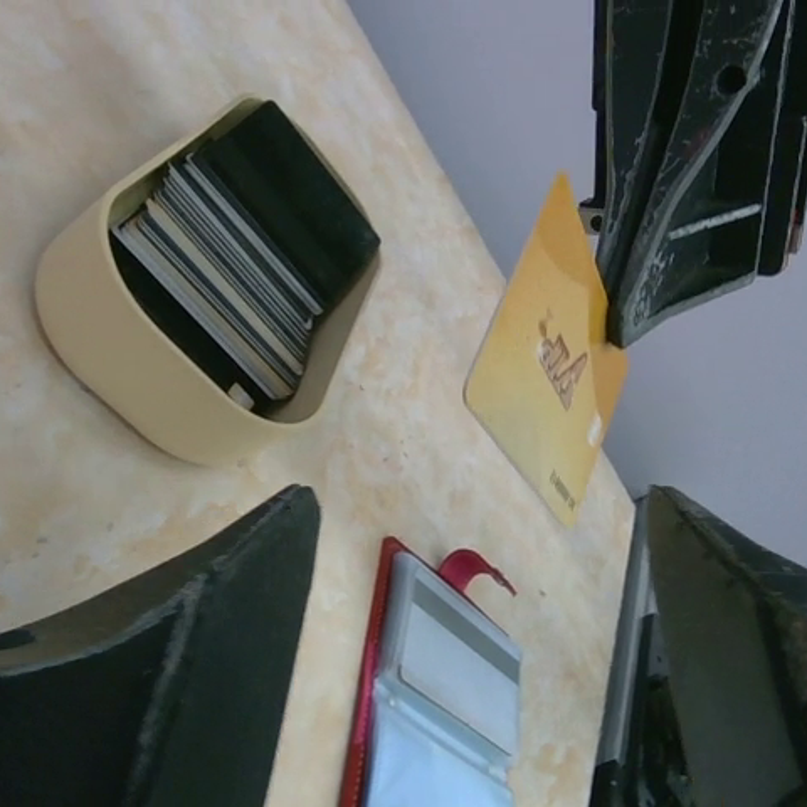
### The tan tray @ (131, 365) is fixed in place; which horizontal direction should the gold card @ (547, 374) be shifted to reach it?
Left

### Is advancing the gripper 5 centimeters enough to take its fingertips past the tan tray @ (131, 365)?
No

